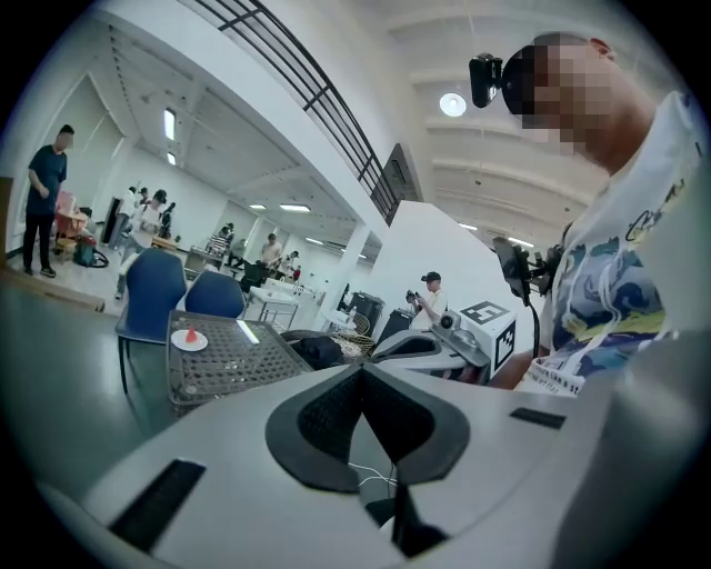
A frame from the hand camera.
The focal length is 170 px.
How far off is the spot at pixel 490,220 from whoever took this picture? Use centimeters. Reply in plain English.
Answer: The spot at pixel 490,220 appears at a camera distance of 553 cm.
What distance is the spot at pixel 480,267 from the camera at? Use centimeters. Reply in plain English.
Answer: The spot at pixel 480,267 lies at roughly 288 cm from the camera.
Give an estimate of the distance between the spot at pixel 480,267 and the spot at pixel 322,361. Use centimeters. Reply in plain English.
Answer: As the crow flies, the spot at pixel 480,267 to the spot at pixel 322,361 is 331 cm.
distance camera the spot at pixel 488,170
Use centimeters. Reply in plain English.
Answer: Seen from the camera, the spot at pixel 488,170 lies at a depth of 382 cm.
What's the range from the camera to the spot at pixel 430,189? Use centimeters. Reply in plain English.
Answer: The z-distance from the camera to the spot at pixel 430,189 is 528 cm.
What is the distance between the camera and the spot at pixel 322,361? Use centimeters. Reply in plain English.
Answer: The camera sees the spot at pixel 322,361 at a depth of 109 cm.
